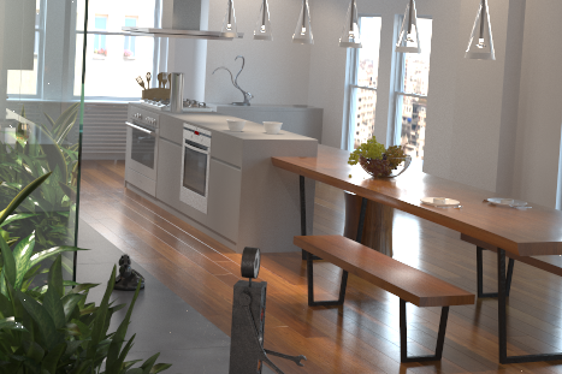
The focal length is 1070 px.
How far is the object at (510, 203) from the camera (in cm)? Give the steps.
Endpoints: (484, 199), (530, 206)
Physical size ≈ 26.6 cm
Size in the image = √((530 − 484)² + (206 − 199)²) = 47 px
Depth = focal length × physical size ÷ size in the image = 1070 × 26.6 ÷ 47 = 605.6 cm
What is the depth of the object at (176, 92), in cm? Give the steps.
Endpoints: (177, 71), (176, 113)
Physical size ≈ 36.7 cm
Size in the image = √((177 − 176)² + (113 − 71)²) = 42 px
Depth = focal length × physical size ÷ size in the image = 1070 × 36.7 ÷ 42 = 935.0 cm
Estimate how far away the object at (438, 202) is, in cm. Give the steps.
Endpoints: (421, 201), (460, 203)
Physical size ≈ 22.0 cm
Size in the image = √((460 − 421)² + (203 − 201)²) = 39 px
Depth = focal length × physical size ÷ size in the image = 1070 × 22.0 ÷ 39 = 603.6 cm
